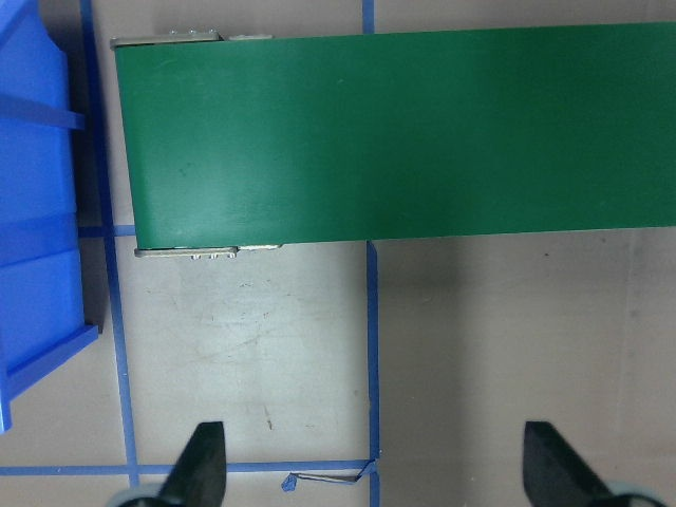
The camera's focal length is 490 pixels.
point column 618, row 455 camera distance (mm): 485
distance camera to point column 52, row 461 (mm): 486
point column 430, row 266 camera range (mm): 455
nearer item, point column 44, row 93 vs point column 577, row 481: point column 577, row 481
point column 494, row 72 range from camera (mm): 360
camera range to point column 104, row 378 (mm): 472
distance from point column 44, row 93 to point column 52, row 461 (mm): 353
